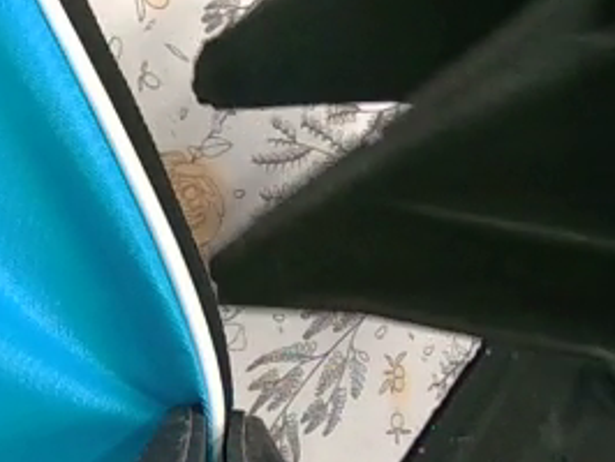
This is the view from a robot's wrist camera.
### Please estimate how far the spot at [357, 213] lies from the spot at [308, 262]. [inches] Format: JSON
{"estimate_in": 0.5}

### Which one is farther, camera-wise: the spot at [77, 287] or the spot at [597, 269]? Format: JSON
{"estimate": "spot at [597, 269]"}

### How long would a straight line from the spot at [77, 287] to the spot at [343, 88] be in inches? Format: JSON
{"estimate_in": 4.3}

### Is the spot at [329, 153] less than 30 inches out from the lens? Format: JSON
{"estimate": true}

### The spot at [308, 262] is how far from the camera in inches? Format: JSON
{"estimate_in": 6.2}

